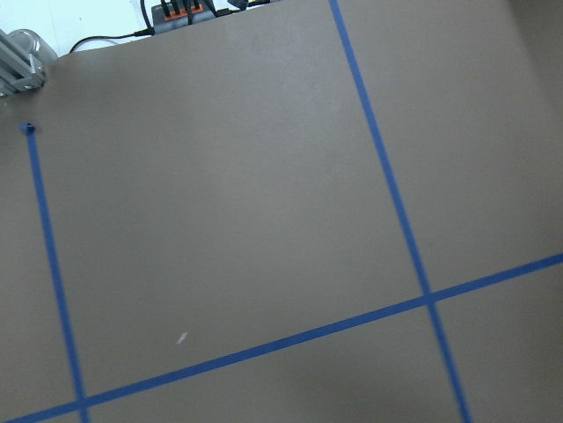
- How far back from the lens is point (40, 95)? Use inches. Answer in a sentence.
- Point (40, 95) sits about 19.6 inches away.
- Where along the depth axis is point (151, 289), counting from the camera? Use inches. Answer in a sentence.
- Point (151, 289) sits about 18.0 inches away.
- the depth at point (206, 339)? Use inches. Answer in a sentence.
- That's 17.7 inches.
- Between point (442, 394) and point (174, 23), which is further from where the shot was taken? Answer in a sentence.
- Point (174, 23) sits farther back.
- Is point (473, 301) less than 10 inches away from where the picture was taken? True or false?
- False
